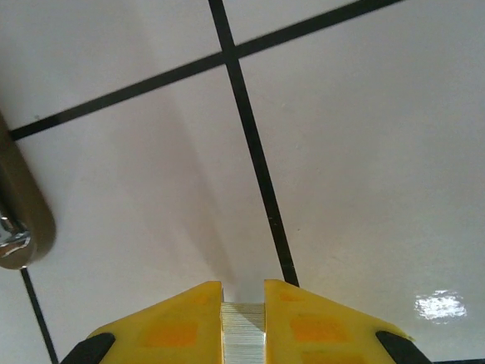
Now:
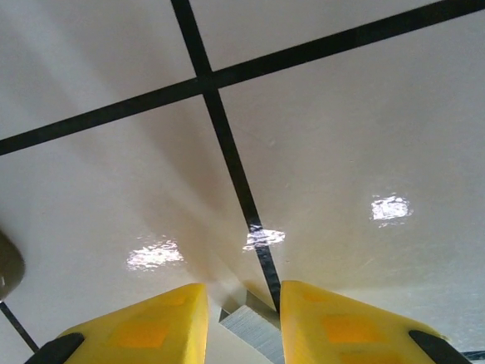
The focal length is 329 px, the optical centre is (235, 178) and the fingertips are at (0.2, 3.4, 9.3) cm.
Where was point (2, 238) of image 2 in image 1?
[42, 203]
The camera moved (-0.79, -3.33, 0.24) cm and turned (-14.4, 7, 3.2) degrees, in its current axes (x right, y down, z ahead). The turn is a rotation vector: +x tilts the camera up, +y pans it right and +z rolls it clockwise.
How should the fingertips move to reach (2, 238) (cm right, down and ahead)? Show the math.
In image 1: (42, 203)
Lens distortion: small
Corrected for the turn = (42, 203) rotated by (14.4, -7, -3.2) degrees = (-19, 131)
Parallax in y = 131 − 238 = -107 px
Pixels from centre = 131 − 178 = -47 px
Depth = (focal length × move down − pixels from centre × move ahead) / parallax = (329 × (-3.33) − (-47) × 0.24) / (-107) = (-1095.57 − (-11.28)) / (-107) = -1084.29 / (-107) = 10.1 cm
Right of the camera = (x − centre x) × depth / focal length = (2 − 235) × 10.1 / 329 = -7.2 cm
Down from the camera = (y − centre y) × depth / focal length = (238 − 178) × 10.1 / 329 = 1.8 cm
From the fingertips = (right, down, depth) − fingertips = (-7.2, 1.8, 10.1) − (0.2, 3.4, 9.3) = (-7.4, -1.6, 0.8) cm
Would closing now pinch that exact spot? no
